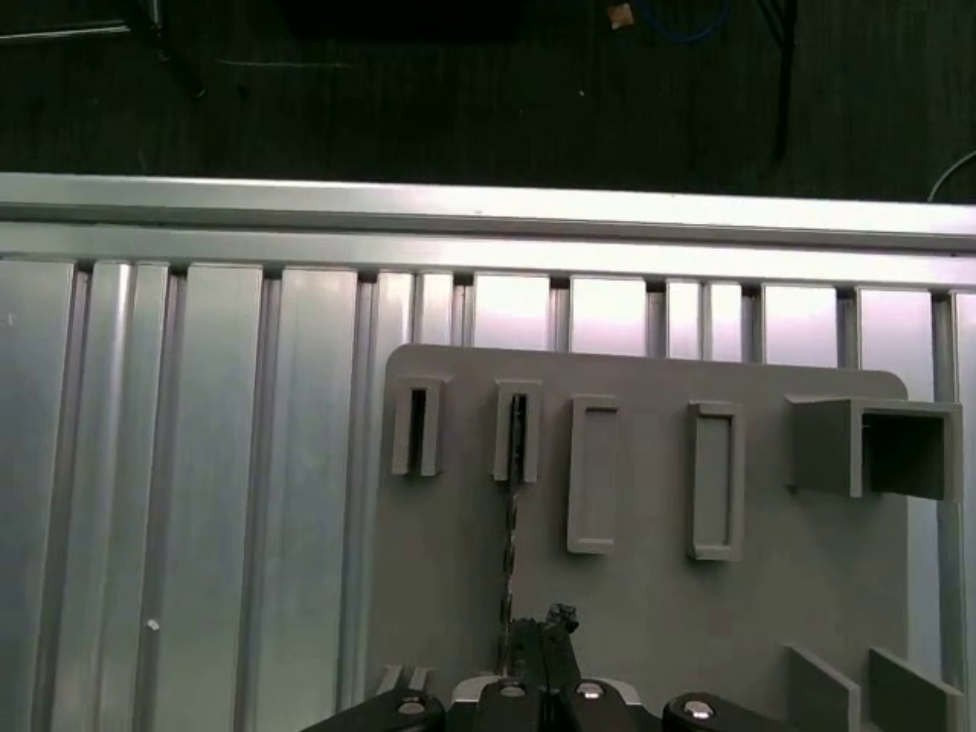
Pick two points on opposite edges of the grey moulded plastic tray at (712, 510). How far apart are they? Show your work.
Real size ≈ 20.7 cm
Opposite edges: (377, 524), (906, 555)
Size in the image = √((906 - 377)² + (555 - 524)²) = 530 px
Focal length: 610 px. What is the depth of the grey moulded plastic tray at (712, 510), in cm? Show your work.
Depth = focal length × real size / size in the image = 610 × 20.7 / 530 = 23.8 cm
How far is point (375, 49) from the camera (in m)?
1.060
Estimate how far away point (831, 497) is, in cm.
23.5
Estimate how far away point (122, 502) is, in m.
0.237
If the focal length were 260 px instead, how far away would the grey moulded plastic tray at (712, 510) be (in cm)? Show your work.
Depth = focal length × real size / size in the image = 260 × 20.7 / 530 = 10.2 cm
